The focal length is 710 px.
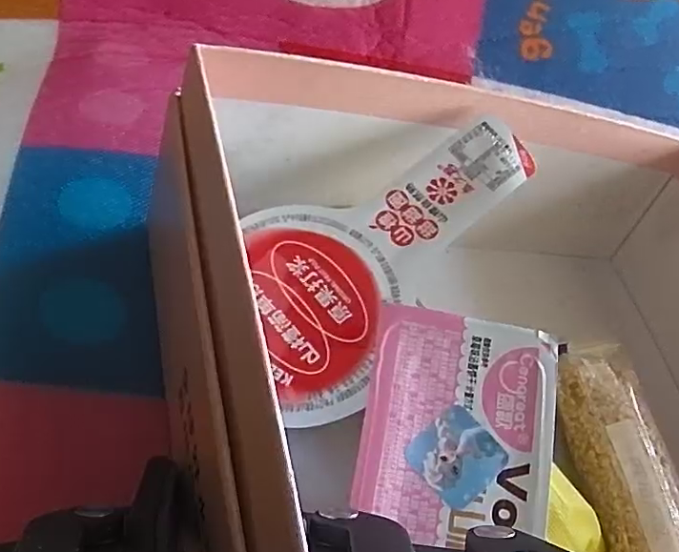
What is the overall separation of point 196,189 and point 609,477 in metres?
0.128

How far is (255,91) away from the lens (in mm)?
190

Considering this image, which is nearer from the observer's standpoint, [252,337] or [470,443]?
[252,337]

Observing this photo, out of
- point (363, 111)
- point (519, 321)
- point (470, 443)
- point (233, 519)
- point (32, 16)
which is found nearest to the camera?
point (233, 519)

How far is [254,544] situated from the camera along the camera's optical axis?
0.097 m

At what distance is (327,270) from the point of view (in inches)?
7.30

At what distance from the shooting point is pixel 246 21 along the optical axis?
31.2 cm

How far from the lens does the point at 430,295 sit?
0.743 ft

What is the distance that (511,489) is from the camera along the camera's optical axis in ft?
0.497

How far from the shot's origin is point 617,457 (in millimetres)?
179

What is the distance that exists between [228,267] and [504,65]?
26.6 centimetres

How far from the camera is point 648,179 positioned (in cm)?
24.7

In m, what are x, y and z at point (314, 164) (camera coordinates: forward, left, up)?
(0.207, 0.007, 0.032)

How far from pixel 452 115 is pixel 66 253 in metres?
0.124

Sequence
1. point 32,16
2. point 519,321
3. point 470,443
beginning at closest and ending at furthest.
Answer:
point 470,443 → point 519,321 → point 32,16

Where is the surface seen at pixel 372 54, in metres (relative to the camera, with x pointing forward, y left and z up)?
(0.332, -0.018, 0.105)

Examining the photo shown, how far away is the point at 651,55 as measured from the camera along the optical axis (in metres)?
0.365

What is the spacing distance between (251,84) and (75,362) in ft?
0.288

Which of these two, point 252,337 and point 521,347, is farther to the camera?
point 521,347

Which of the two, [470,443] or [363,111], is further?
[363,111]

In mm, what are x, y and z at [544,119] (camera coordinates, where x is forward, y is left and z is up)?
(225, -68, 51)

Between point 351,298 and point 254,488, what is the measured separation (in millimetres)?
86

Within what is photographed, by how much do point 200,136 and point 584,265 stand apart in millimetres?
167
